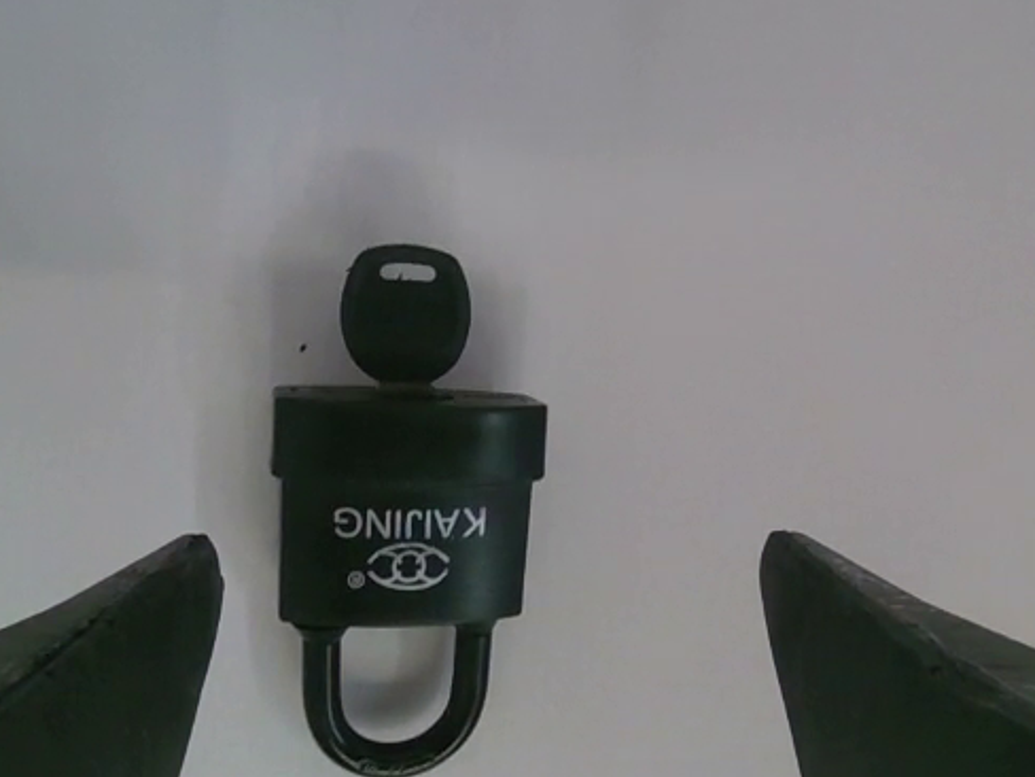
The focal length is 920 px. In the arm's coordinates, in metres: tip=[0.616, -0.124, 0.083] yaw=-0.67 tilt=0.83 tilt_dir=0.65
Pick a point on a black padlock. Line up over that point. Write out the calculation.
Black padlock: pixel (408, 459)
Spot straight below the gripper: (443, 511)
Gap right in the image ~ -0.007 m
Gap up in the image ~ 0.011 m
Image right, in the arm's axes = (cos(yaw), sin(yaw)) = (cos(-0.67), sin(-0.67)) = (0.784, -0.621)
Image up, in the arm's axes = (-sin(yaw), cos(yaw)) = (0.621, 0.784)
Move = gap right * image right + gap up * image up = -0.007 * (0.784, -0.621) + 0.011 * (0.621, 0.784) = (0.001, 0.013) m
Target = tip + move = (0.616, -0.124) + (0.001, 0.013) = (0.617, -0.111) m
Distance to move = sqrt(0.001**2 + 0.013**2) = 0.013 m
Already lined up (within 0.02 m)? 0.013 < 0.02, so yes
